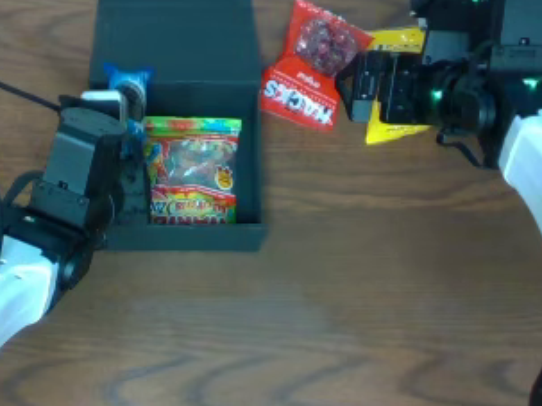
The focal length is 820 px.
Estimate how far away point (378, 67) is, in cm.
77.1
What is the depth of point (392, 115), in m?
0.768
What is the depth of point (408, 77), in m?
0.763
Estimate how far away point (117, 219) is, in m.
0.806
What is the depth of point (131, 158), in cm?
80.0
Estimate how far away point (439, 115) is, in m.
0.743
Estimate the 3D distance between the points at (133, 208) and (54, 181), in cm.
14.3
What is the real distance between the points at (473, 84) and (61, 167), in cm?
35.6
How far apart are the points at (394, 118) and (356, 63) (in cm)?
6.6
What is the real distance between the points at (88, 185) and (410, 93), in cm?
32.2
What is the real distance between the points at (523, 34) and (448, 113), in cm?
10.3
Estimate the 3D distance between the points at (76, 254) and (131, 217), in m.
0.164
